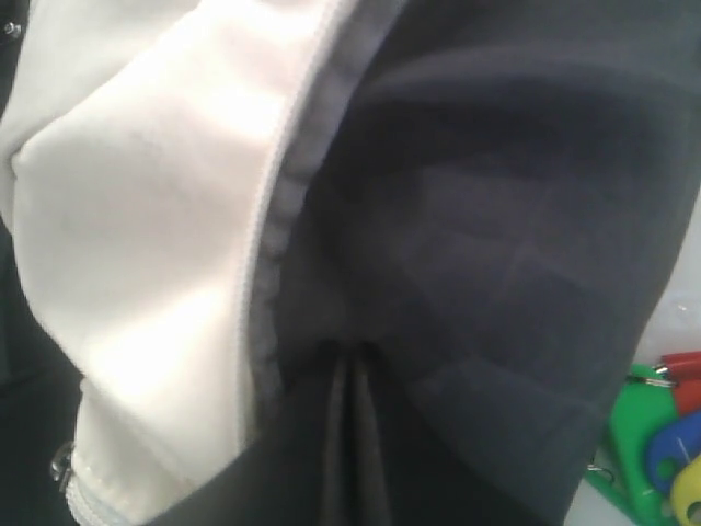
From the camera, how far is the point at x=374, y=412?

I'd say 9 cm.

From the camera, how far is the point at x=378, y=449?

I'd say 8 cm.

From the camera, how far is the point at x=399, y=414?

I'd say 9 cm.

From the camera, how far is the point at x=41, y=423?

I'd say 33 cm.

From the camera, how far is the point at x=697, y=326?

I'd say 17 cm.

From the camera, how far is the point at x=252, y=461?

I'd say 7 cm.

